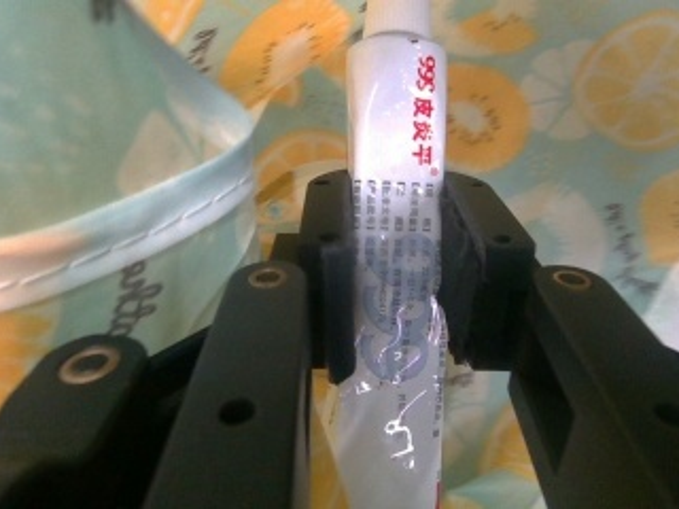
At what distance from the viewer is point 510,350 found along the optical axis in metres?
0.086

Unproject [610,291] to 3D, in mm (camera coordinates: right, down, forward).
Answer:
(45, 6, 75)

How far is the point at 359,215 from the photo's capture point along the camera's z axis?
0.098 meters

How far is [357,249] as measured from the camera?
98mm

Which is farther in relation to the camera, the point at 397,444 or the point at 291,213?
the point at 291,213

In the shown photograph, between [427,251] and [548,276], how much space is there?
0.027 m

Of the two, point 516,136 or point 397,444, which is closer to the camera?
point 397,444

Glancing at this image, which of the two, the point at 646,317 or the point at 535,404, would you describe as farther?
the point at 646,317

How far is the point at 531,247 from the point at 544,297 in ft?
0.034

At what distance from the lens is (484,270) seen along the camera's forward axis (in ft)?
0.262

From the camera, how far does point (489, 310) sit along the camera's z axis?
0.271ft

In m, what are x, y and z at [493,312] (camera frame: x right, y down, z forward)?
(0.028, 0.011, 0.083)

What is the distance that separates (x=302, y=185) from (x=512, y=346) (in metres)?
0.108

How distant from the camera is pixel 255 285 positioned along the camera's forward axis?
3.08 inches

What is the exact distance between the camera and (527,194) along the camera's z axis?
0.172 metres

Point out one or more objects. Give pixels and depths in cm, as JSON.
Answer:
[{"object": "white tube", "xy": [395, 213], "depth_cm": 9.8}, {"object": "fruit-print cloth bag", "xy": [646, 117], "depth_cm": 16.4}]

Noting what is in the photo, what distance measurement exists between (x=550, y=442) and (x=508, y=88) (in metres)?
0.150

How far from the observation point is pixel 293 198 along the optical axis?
0.172m
